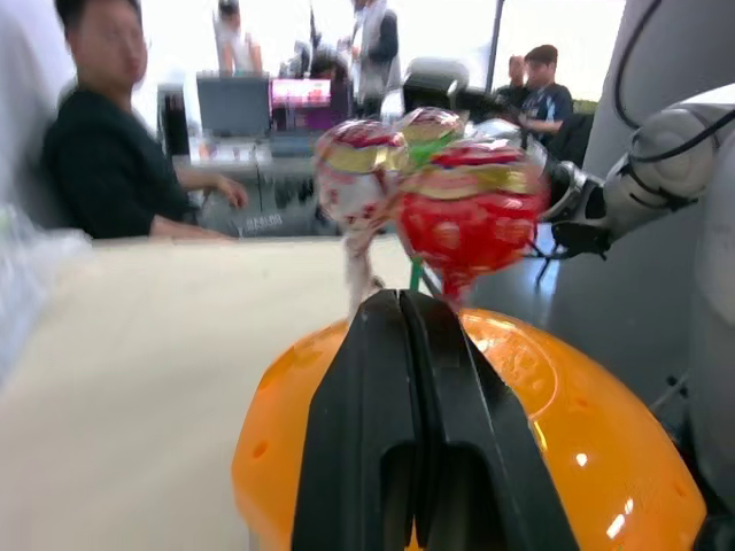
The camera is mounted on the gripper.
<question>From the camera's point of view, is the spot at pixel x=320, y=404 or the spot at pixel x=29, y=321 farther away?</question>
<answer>The spot at pixel x=29, y=321, I'd say.</answer>
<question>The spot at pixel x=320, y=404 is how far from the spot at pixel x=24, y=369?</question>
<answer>My estimate is 54.1 cm.</answer>
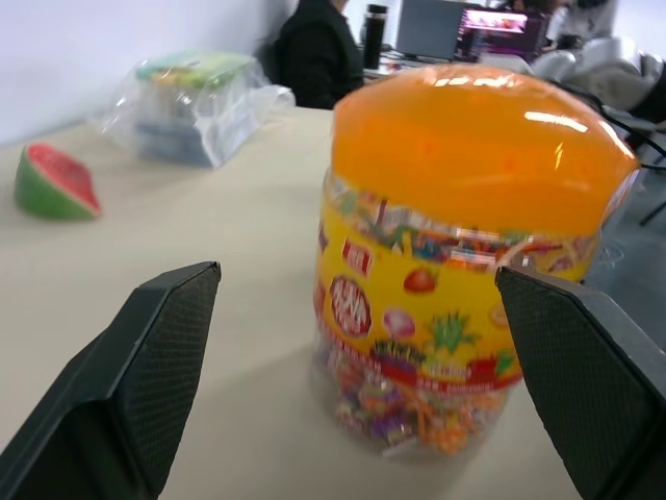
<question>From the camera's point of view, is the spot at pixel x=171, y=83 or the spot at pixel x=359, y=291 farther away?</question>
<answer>The spot at pixel x=171, y=83, I'd say.</answer>
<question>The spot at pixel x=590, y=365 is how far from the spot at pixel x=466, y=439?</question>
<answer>My estimate is 18.1 cm.</answer>
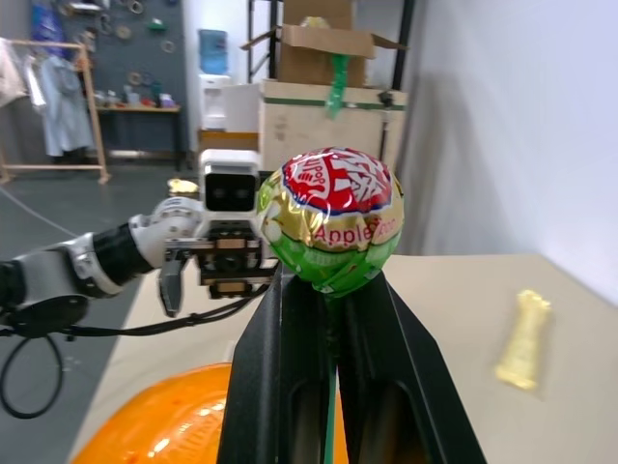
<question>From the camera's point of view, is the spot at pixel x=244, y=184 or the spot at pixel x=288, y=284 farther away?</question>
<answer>The spot at pixel x=244, y=184, I'd say.</answer>
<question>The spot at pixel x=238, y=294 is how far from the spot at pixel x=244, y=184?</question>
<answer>My estimate is 9.0 cm.</answer>
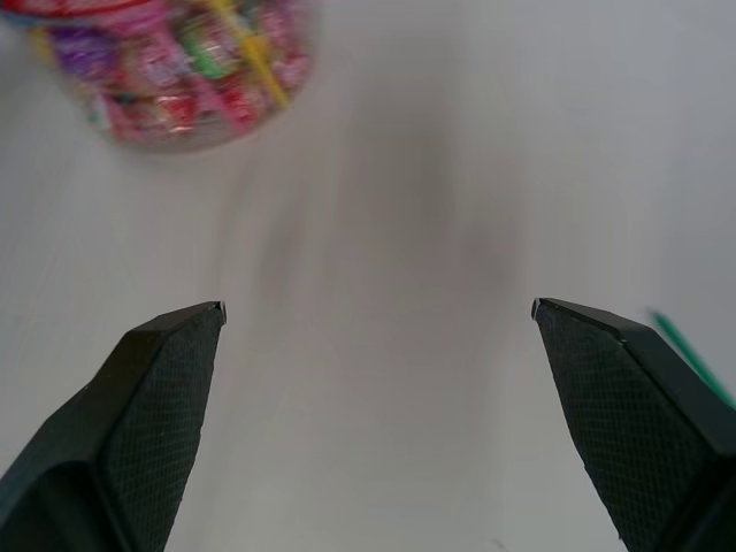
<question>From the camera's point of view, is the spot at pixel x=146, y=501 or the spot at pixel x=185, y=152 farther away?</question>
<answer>The spot at pixel x=185, y=152, I'd say.</answer>
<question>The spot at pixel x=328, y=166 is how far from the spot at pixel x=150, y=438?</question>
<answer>My estimate is 17.2 cm.</answer>
